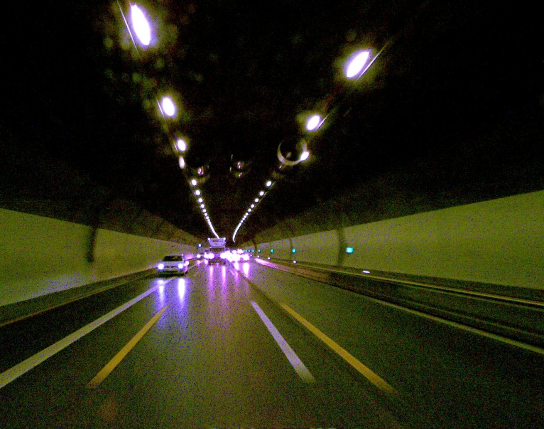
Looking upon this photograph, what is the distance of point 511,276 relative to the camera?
13.2m

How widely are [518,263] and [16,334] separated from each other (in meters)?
15.0

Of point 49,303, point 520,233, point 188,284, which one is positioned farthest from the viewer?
point 188,284

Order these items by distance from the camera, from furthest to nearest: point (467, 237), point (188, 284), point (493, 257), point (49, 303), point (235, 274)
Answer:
point (235, 274) → point (188, 284) → point (467, 237) → point (493, 257) → point (49, 303)

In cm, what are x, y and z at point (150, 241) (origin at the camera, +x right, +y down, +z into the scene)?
(-1180, 252, 3216)

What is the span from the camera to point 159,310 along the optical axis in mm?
9427

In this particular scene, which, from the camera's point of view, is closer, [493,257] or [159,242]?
[493,257]

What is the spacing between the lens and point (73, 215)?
14.3 metres

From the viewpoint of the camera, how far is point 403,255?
799 inches

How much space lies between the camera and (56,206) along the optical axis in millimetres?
12532

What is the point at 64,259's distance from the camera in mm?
14028

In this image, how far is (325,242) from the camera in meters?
34.7

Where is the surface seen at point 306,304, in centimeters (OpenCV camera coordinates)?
(86, 243, 953)

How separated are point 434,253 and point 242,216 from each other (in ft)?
177

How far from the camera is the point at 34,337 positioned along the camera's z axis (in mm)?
6342

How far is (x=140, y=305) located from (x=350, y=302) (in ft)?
20.5

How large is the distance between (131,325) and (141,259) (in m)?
22.8

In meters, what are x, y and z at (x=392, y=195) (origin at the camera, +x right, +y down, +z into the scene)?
(6.17, -0.93, 20.36)

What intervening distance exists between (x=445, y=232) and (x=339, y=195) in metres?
9.99

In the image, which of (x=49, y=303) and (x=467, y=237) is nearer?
(x=49, y=303)

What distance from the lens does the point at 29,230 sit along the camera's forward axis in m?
11.1

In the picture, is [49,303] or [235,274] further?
[235,274]

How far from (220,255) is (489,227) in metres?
30.5
